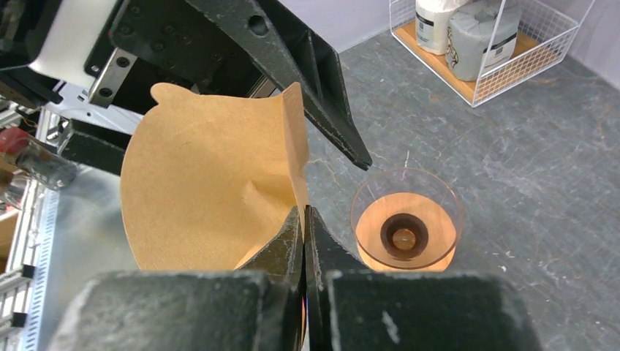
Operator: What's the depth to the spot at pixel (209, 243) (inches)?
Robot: approx. 6.7 in
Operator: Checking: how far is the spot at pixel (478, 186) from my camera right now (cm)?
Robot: approx. 54.1 cm
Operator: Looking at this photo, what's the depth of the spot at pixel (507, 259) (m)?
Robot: approx. 0.474 m
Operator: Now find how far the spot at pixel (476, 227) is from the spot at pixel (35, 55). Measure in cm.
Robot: approx. 55.7 cm
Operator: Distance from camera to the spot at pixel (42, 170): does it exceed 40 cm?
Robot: yes
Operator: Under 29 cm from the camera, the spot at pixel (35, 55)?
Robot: yes
